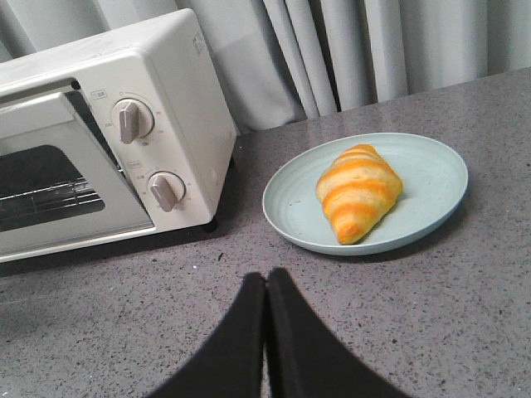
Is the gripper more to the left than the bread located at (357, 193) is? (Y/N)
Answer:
Y
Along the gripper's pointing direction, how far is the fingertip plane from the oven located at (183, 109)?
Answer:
30.7 centimeters ahead.
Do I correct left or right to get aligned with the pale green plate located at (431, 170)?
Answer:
Looks like right.
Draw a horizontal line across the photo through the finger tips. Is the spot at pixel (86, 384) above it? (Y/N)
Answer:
N.
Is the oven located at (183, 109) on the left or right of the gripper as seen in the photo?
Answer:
I'd say left.
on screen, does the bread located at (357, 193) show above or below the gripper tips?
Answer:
In the photo, the bread located at (357, 193) is above the gripper tips.
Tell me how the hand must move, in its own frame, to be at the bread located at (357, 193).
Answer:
The gripper should go 8.3 centimeters right, 6.2 centimeters down and 24.5 centimeters forward.
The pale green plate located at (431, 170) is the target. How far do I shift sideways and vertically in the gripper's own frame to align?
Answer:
Move 17.1 centimeters right and 5.7 centimeters down.
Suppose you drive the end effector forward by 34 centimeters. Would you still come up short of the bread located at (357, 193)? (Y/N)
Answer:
N
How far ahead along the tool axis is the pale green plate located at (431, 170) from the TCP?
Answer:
29.9 centimeters or so.
